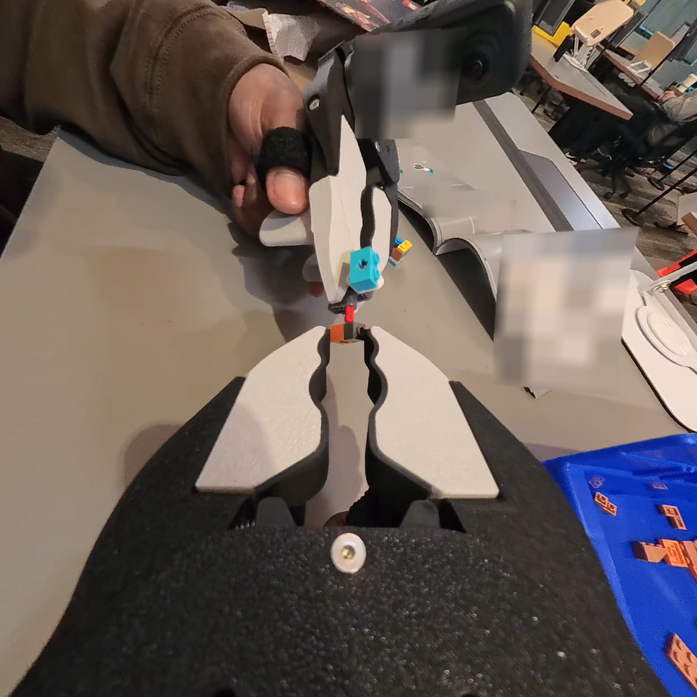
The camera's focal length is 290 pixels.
Ranking point x=137, y=81 and point x=604, y=37 by distance from the camera, which comes out farther?
[a] point x=604, y=37
[b] point x=137, y=81
-> [a]
Which lies at a shorter distance from the camera: point x=656, y=303 or point x=66, y=160?
[a] point x=656, y=303
[b] point x=66, y=160
-> [b]
Find the distance between point x=238, y=250 and the camera.
[a] 0.40 m
[b] 0.23 m
-> [b]
Estimate, in the real 3D scene, the distance from point x=61, y=271 to point x=656, y=303.
[a] 0.30 m
[b] 0.63 m
[c] 0.14 m
[d] 1.34 m
-> [b]
Is point x=88, y=395 set back farther from the camera than point x=61, y=271?
[a] No
[b] Yes
-> [a]
